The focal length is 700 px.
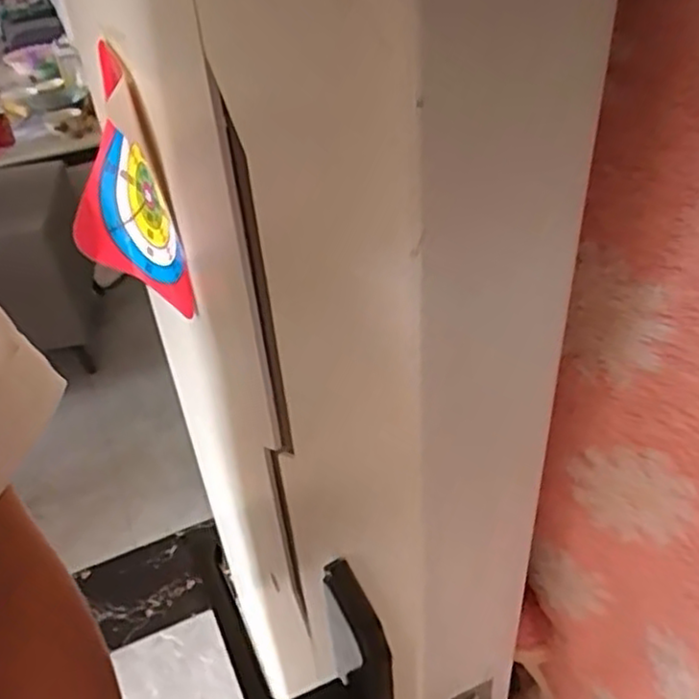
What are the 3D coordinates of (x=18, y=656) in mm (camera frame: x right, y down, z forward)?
(-155, 143, 329)

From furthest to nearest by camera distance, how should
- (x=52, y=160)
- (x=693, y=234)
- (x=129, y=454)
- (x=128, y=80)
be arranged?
(x=52, y=160)
(x=129, y=454)
(x=128, y=80)
(x=693, y=234)

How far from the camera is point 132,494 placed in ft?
5.134

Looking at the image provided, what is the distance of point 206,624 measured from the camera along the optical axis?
4.414 feet

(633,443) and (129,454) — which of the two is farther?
(129,454)

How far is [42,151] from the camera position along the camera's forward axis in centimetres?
205.3

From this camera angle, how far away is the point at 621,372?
233mm

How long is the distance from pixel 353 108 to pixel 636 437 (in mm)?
153

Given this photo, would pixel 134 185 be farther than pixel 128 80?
Yes

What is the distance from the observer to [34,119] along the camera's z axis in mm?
2105

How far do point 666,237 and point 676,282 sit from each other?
0.047 ft

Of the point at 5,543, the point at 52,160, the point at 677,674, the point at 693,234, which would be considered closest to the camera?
the point at 693,234

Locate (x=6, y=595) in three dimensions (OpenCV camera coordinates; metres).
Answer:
(-0.161, 0.116, 0.331)

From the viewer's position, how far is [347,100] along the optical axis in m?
0.159

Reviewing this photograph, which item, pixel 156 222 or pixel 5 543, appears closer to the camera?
pixel 5 543

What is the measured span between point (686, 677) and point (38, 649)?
0.282 metres

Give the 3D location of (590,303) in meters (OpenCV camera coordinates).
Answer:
(0.079, -0.015, 0.230)

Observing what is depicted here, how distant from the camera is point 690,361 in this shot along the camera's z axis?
0.218 meters

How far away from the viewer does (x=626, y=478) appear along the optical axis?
255 mm

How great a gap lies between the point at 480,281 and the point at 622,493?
4.77 inches

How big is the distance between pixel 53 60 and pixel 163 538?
1.737m

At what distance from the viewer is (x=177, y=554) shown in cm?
147.5

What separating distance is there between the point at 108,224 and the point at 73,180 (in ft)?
5.318
